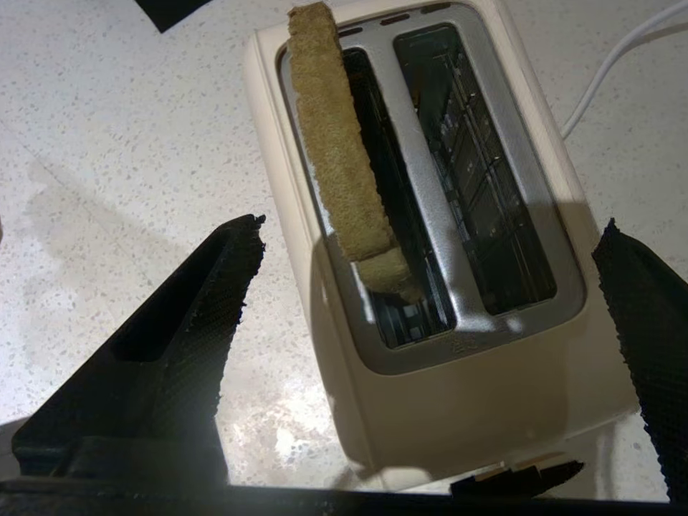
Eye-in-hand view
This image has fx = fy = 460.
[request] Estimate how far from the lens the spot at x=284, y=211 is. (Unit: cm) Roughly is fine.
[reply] Roughly 19 centimetres
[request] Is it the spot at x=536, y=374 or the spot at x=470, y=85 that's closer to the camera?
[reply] The spot at x=536, y=374
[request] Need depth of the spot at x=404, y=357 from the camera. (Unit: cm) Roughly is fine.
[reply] Roughly 17 centimetres
